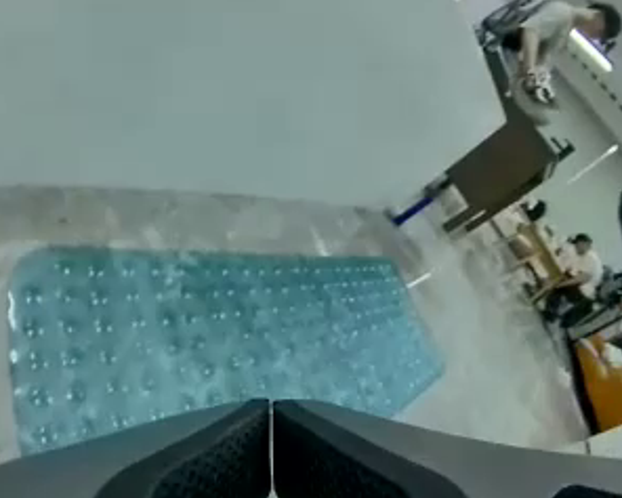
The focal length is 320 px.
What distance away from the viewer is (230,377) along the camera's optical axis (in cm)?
43.7

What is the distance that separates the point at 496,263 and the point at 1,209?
10.828 ft

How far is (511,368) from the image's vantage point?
148.5 centimetres

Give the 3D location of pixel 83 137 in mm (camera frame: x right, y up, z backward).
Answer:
(-303, 153, -349)

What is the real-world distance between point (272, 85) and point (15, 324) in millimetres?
475

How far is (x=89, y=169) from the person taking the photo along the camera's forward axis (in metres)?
0.401

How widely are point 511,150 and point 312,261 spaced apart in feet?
5.085

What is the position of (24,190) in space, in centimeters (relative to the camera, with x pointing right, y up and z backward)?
(-40.6, 8.6, -34.3)

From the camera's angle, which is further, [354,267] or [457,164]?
[457,164]

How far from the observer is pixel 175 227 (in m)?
0.516

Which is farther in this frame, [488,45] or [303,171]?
[488,45]

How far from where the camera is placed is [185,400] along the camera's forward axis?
37.2 centimetres

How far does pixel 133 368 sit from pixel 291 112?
1.540 feet

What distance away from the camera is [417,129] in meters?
0.806

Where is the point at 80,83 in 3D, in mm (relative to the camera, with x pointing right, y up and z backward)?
(-260, 196, -285)

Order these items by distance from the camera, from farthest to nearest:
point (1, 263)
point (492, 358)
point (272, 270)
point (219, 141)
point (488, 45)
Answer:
point (488, 45), point (492, 358), point (272, 270), point (219, 141), point (1, 263)

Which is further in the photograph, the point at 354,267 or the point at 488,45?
the point at 488,45

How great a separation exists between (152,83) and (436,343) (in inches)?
40.01

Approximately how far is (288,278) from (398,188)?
2.226ft

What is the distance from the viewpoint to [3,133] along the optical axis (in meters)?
0.269

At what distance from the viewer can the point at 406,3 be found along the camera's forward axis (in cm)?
41.4

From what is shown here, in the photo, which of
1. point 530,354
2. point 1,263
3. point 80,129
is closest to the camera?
point 1,263

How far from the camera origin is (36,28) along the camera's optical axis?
0.205m
